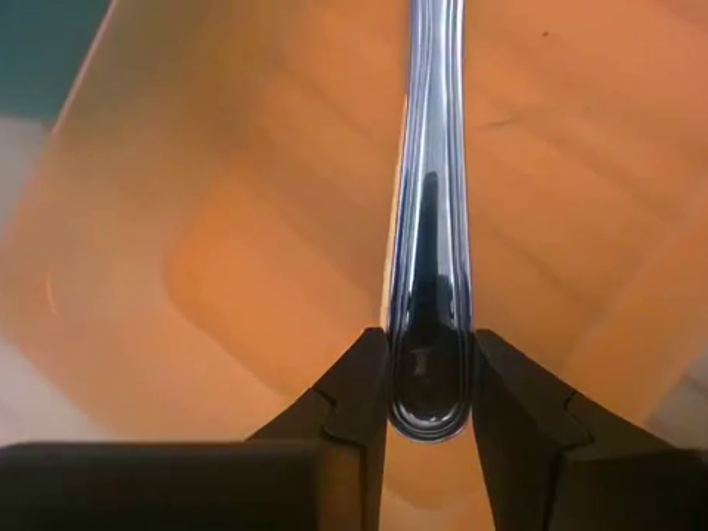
> Camera distance of the spot at pixel column 282, row 335? (in cm)
Maybe 20.8cm.
> which of the spot at pixel column 145, row 283 and the spot at pixel column 584, row 127 does the camera see from farther away
The spot at pixel column 145, row 283 sits farther back.
> I want the one farther from the camera, the spot at pixel column 484, row 351 or the spot at pixel column 81, row 432.
The spot at pixel column 81, row 432, it's more distant.
> Distance of the spot at pixel column 145, row 283 relative to the spot at pixel column 584, row 127? (in cm)
My estimate is 20.1cm.
> Estimate the camera's range to the spot at pixel column 80, row 434. (in cm)
Approximately 25.3cm.
> how far apart the spot at pixel column 282, row 335 and the spot at pixel column 80, row 434
(in cm)
The distance is about 13.0cm.
